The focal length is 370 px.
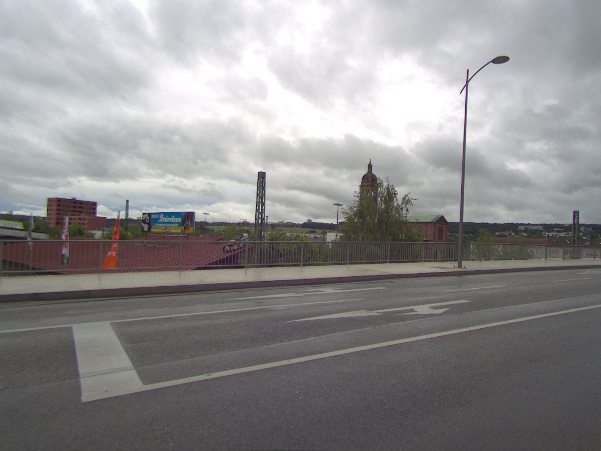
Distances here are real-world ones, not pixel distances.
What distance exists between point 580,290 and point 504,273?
16.5 feet

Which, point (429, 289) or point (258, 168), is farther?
point (258, 168)

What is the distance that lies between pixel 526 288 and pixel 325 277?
4.64m

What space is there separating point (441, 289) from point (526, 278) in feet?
19.0

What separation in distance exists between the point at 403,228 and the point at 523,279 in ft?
55.6

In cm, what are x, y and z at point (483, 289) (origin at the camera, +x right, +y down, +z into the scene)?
(383, 129, 792)

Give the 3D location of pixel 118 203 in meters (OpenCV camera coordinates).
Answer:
(-11.66, -1.32, 23.20)

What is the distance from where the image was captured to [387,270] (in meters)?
13.1

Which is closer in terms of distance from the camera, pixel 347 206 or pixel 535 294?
pixel 535 294

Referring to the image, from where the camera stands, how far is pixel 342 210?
31.8 meters

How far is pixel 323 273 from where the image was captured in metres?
10.2

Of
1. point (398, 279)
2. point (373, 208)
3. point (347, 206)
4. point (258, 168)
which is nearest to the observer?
point (398, 279)

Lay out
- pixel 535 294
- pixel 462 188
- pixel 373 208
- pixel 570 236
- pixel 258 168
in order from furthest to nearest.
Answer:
pixel 570 236 → pixel 373 208 → pixel 258 168 → pixel 462 188 → pixel 535 294

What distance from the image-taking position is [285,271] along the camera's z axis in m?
10.9

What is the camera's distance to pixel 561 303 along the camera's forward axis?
6.86 metres

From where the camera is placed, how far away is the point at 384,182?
2814 centimetres

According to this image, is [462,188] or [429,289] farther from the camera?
[462,188]

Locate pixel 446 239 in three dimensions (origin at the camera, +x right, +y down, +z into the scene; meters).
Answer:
(7.84, 0.72, 20.22)

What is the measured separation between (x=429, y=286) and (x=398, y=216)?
2022 centimetres

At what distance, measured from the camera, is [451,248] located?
67.0ft

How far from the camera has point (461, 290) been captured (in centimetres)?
758

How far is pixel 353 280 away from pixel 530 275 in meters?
8.01

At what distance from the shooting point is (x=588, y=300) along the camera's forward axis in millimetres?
7304
